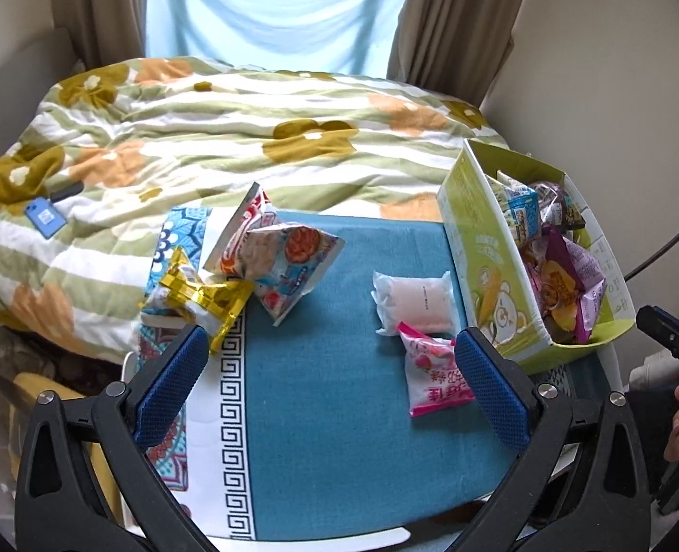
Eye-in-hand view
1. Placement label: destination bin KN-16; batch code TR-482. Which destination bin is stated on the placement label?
The stated destination bin is KN-16.
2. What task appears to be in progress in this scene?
Packaged snacks appear to be being sorted between the table and an open container.
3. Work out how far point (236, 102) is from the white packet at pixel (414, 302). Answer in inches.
~32.7 in.
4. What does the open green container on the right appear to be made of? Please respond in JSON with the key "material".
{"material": "cardboard"}
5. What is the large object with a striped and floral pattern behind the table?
It is a quilt spread over a bed.
